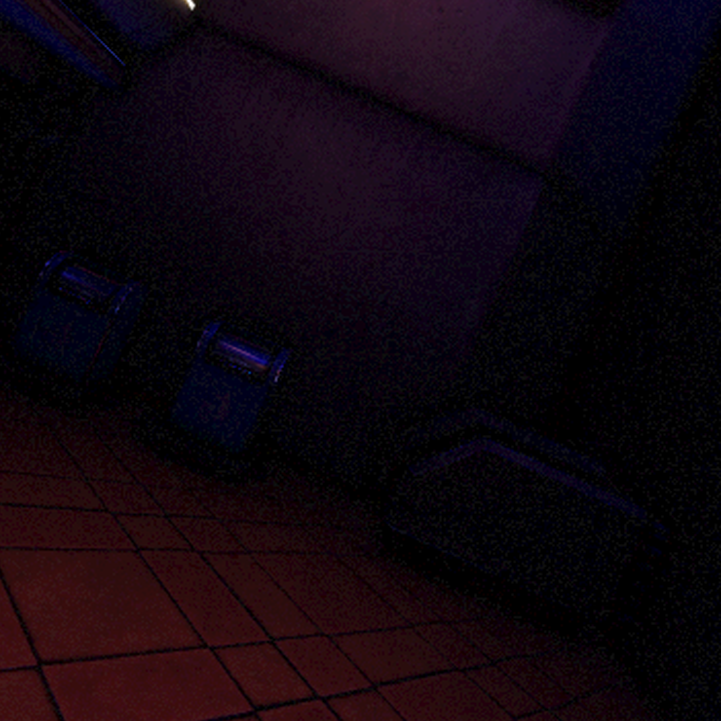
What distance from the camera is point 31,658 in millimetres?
2979

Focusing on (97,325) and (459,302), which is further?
(459,302)

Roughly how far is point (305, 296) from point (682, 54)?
6312 millimetres

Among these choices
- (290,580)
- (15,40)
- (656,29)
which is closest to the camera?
(290,580)

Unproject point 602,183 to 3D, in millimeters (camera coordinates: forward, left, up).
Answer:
(8237, -3127, 2321)

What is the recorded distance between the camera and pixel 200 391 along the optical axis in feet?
20.6

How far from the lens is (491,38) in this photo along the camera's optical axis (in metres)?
7.00

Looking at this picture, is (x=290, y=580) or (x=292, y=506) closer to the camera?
(x=290, y=580)

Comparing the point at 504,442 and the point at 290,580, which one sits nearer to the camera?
the point at 290,580

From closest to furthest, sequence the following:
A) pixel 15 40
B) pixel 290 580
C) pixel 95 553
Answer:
1. pixel 95 553
2. pixel 290 580
3. pixel 15 40

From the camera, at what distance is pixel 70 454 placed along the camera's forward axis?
506 centimetres

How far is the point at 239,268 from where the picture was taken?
23.8ft

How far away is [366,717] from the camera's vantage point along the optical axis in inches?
144

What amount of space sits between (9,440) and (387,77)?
17.0 feet

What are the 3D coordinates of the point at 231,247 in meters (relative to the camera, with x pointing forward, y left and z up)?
(7.22, 1.45, 1.30)

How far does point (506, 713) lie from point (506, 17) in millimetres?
6605

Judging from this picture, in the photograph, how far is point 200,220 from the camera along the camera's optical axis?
7190 mm

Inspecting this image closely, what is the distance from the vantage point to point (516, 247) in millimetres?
7279

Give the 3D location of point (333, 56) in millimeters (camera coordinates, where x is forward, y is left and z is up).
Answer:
(7009, 304, 3463)

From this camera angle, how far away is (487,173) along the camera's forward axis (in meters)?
7.17

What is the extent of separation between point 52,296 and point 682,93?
8.72m

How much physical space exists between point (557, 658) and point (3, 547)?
13.6 ft

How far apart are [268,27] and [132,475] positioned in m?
4.99
